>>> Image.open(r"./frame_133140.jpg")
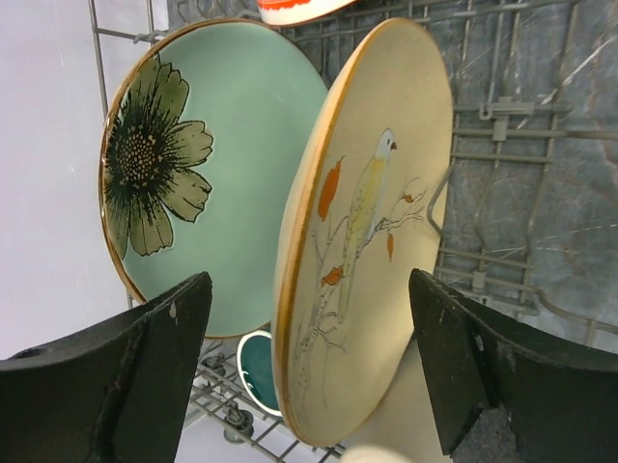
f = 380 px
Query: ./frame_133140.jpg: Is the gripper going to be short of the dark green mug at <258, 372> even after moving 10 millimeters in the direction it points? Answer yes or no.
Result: yes
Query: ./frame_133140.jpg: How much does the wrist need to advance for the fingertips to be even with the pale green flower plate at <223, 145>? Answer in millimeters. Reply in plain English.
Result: Looks like 112 millimeters.
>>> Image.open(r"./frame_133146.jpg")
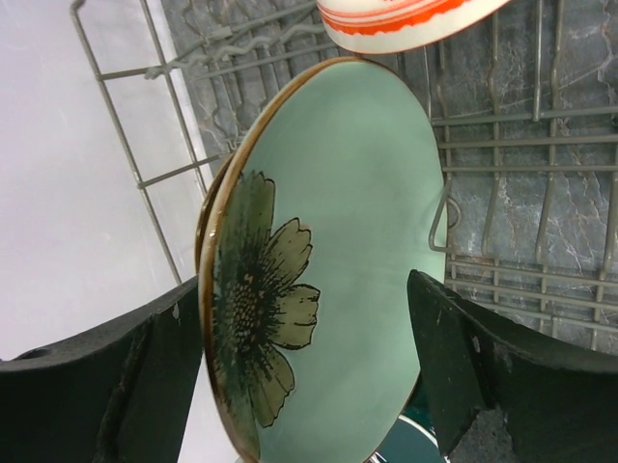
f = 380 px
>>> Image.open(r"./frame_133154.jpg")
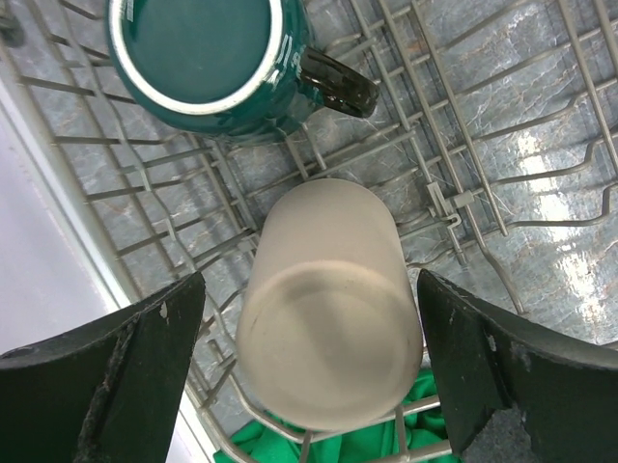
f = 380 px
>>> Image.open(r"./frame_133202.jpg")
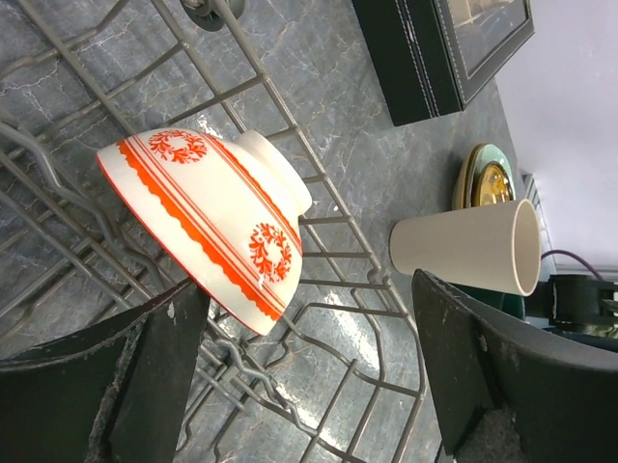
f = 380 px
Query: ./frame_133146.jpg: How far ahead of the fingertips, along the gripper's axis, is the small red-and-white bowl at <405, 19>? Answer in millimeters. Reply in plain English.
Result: Approx. 62 millimeters.
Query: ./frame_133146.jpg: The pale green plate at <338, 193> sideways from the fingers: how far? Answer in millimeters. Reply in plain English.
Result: Maybe 13 millimeters to the right.
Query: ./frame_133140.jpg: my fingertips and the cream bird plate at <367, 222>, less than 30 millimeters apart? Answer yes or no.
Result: no
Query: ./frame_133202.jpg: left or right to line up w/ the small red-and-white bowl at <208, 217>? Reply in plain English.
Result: Left, judging by the image.
